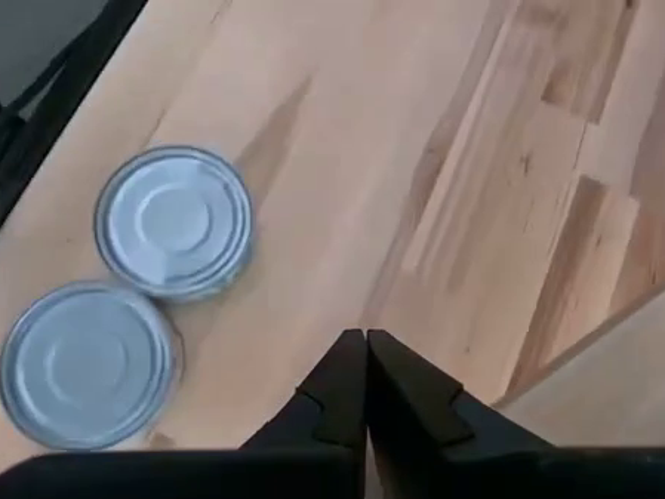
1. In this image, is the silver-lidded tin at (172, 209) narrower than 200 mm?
Yes
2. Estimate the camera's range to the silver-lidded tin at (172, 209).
263 mm
